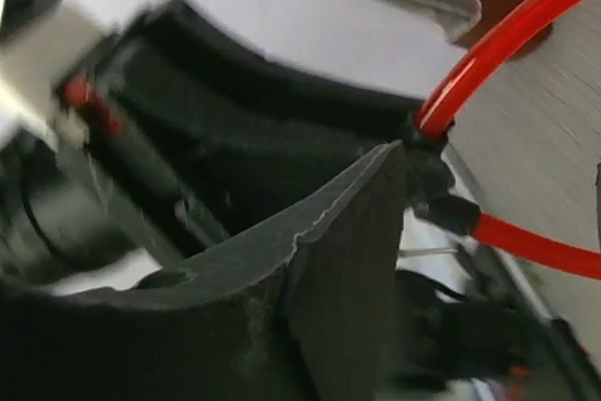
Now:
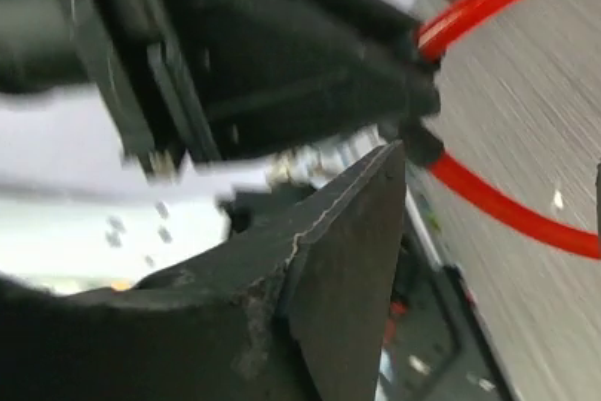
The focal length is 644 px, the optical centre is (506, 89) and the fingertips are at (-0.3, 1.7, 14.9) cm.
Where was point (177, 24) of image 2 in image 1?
[188, 178]
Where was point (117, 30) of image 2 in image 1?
[145, 197]
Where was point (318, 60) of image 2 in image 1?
[325, 169]
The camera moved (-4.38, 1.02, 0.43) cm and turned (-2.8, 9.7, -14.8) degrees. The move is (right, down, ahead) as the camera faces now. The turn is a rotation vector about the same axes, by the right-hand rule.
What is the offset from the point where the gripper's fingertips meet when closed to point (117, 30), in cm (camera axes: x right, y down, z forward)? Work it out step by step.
Same point in image 1: (145, 197)
Lens distortion: small
Corrected for the turn = (145, 197) rotated by (2.8, -9.7, 14.8) degrees = (-26, 54)
Disparity in x = -26 - 117 = -143 px
Pixels from centre = -26 - 506 = -532 px
Depth = (focal length * move right - pixels from centre * move ahead) / disparity = (644 * (-4.38) - (-532) * 0.43) / (-143) = (-2820.72 - (-228.76)) / (-143) = -2591.96 / (-143) = 18.1 cm
Right of the camera = (x - centre x) * depth / focal length = (117 - 506) * 18.1 / 644 = -10.9 cm
Down from the camera = (y - centre y) * depth / focal length = (30 - 89) * 18.1 / 644 = -1.7 cm
Offset = (right, down, depth) - fingertips = (-10.9, -1.7, 18.1) - (-0.3, 1.7, 14.9) = (-10.6, -3.4, 3.2) cm
Between the fingers? no
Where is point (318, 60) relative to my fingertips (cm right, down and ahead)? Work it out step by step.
Same point in image 1: (325, 169)
Lens distortion: small
Corrected for the turn = (325, 169) rotated by (2.8, -9.7, 14.8) degrees = (191, 75)
Disparity in x = 191 - 318 = -127 px
Pixels from centre = 191 - 506 = -315 px
Depth = (focal length * move right - pixels from centre * move ahead) / disparity = (644 * (-4.38) - (-315) * 0.43) / (-127) = (-2820.72 - (-135.45)) / (-127) = -2685.27 / (-127) = 21.1 cm
Right of the camera = (x - centre x) * depth / focal length = (318 - 506) * 21.1 / 644 = -6.2 cm
Down from the camera = (y - centre y) * depth / focal length = (60 - 89) * 21.1 / 644 = -1.0 cm
Offset = (right, down, depth) - fingertips = (-6.2, -1.0, 21.1) - (-0.3, 1.7, 14.9) = (-5.9, -2.7, 6.2) cm
Between the fingers? no
